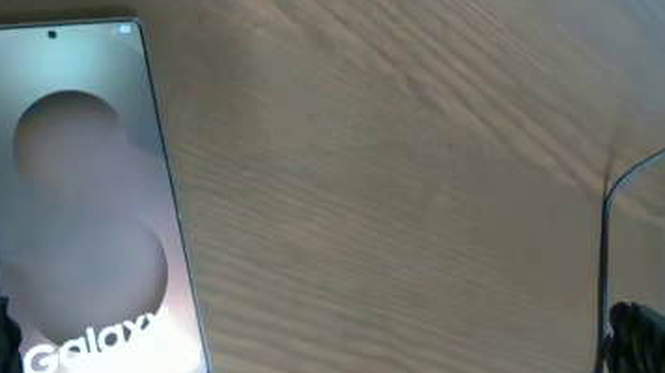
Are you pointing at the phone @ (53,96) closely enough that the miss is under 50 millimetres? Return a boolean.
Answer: False
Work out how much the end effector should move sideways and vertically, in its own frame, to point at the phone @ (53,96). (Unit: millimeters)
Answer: left by 106, down by 24
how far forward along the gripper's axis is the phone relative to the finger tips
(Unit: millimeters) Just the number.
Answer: 149
